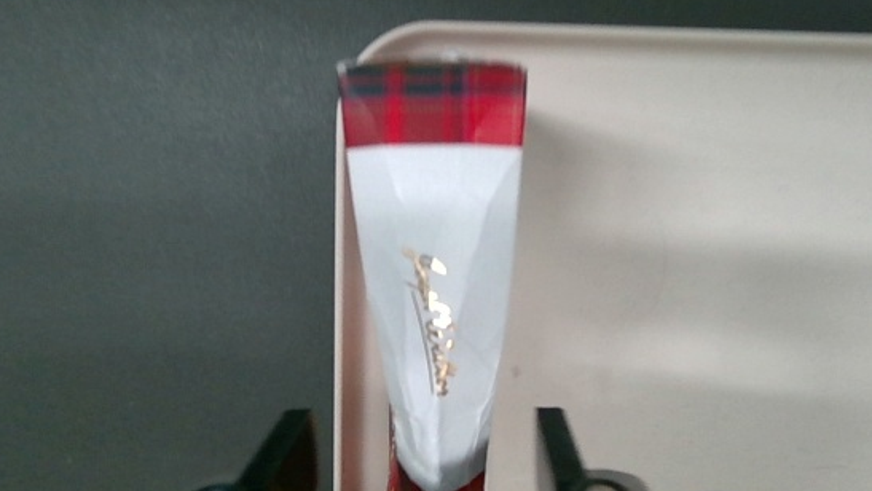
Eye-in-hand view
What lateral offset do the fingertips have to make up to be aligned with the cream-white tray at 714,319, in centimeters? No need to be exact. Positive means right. +11
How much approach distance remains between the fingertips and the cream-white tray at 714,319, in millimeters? 75
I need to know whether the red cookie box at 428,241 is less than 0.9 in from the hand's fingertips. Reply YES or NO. NO
